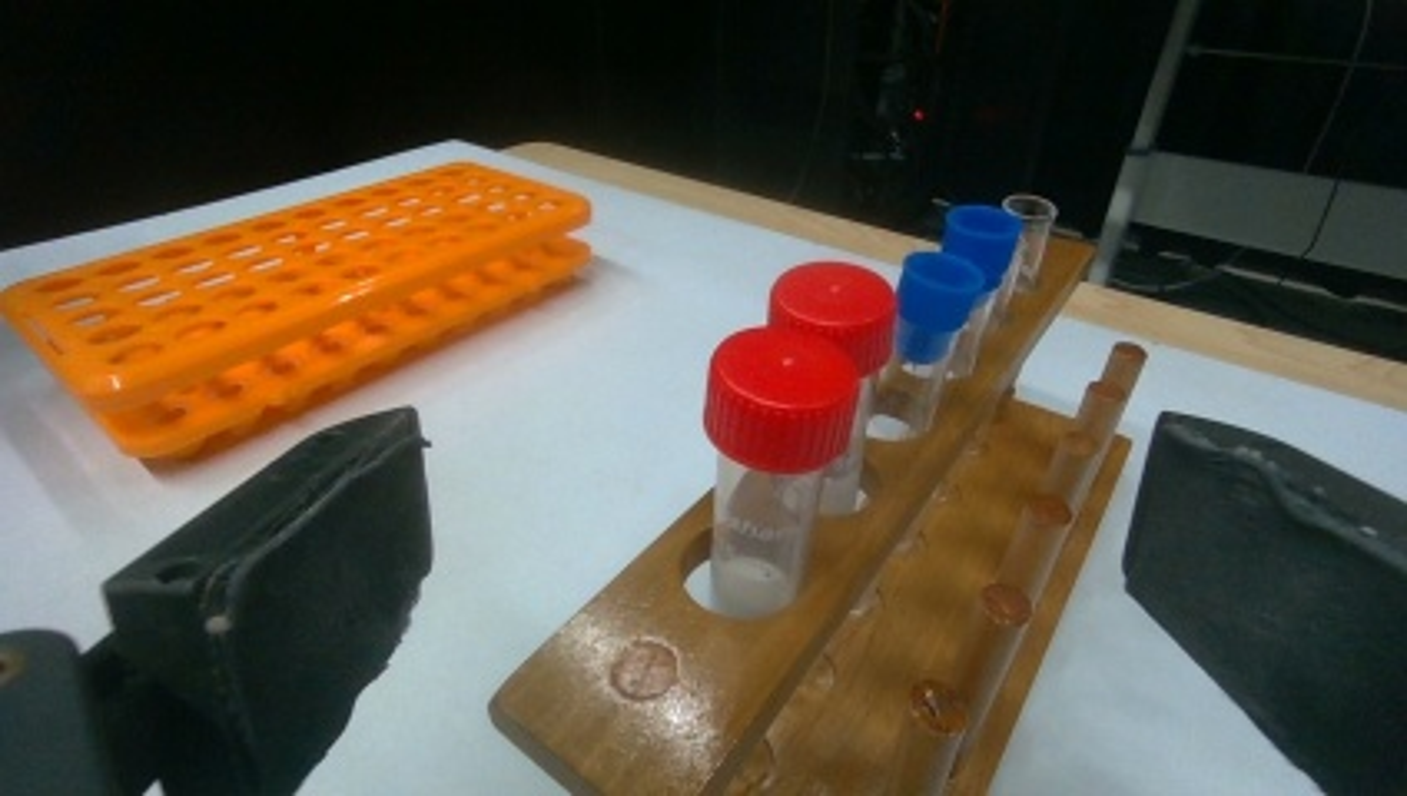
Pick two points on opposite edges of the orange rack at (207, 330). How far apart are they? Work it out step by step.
True size ≈ 23.2 cm
Edges: (62, 380), (574, 239)
Size in pixels = √((574 - 62)² + (380 - 239)²) = 531 px
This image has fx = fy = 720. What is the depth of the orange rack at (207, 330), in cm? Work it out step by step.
Depth = focal length × true size / size in pixels = 720 × 23.2 / 531 = 31.5 cm
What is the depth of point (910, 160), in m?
1.940
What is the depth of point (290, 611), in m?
0.063
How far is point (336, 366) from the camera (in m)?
0.311
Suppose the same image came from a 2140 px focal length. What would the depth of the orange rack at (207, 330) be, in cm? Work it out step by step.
Depth = focal length × true size / size in pixels = 2140 × 23.2 / 531 = 93.5 cm
